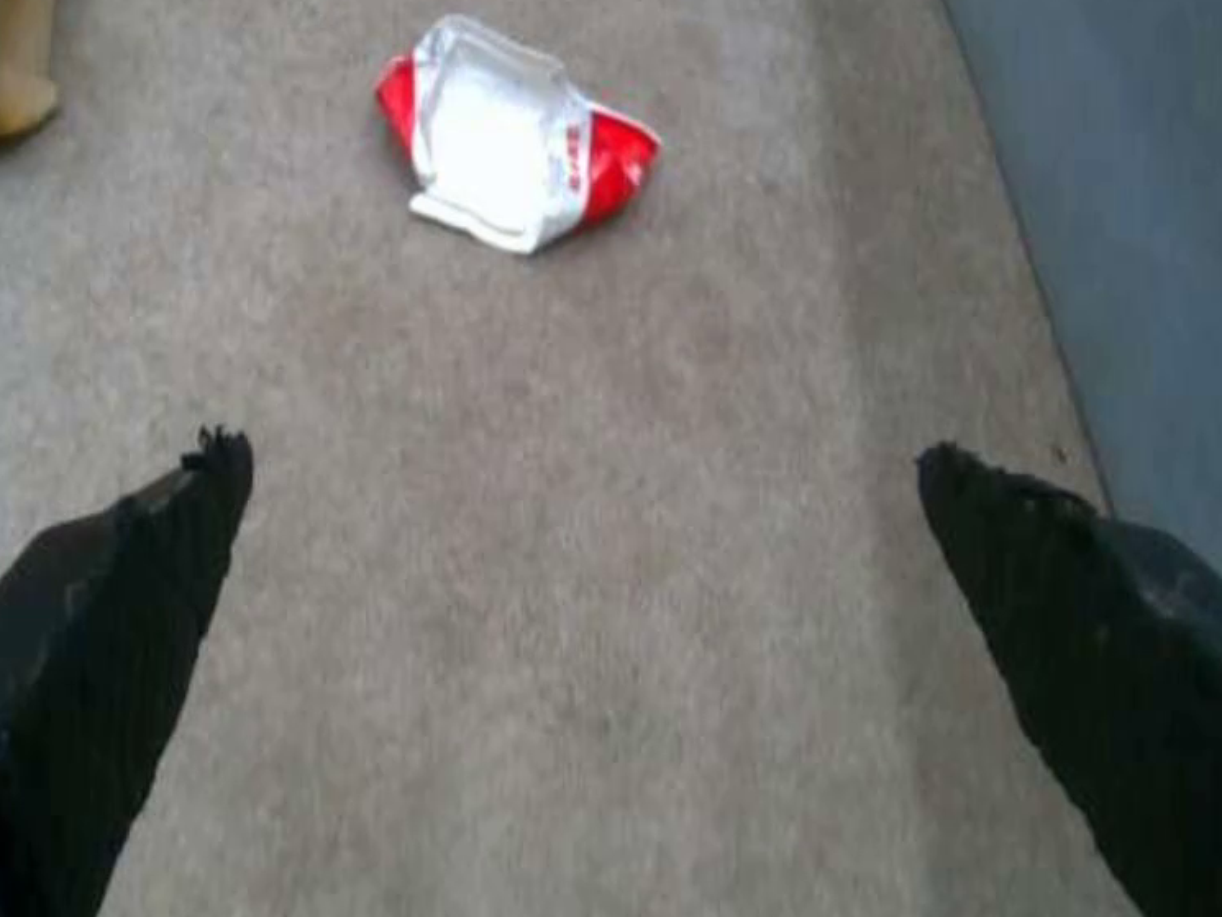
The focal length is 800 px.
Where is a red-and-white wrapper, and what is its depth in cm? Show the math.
Position in the image: (520, 159)
Opposite edges: (377, 84), (625, 203)
Size in pixels = √((625 − 377)² + (203 − 84)²) = 275 px
Real size ≈ 14.1 cm
Distance = focal length × real size ÷ size in pixels = 800 × 14.1 ÷ 275 = 41.0 cm
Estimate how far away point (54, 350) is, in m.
0.347
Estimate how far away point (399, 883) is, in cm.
26.0
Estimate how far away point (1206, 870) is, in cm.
7.7
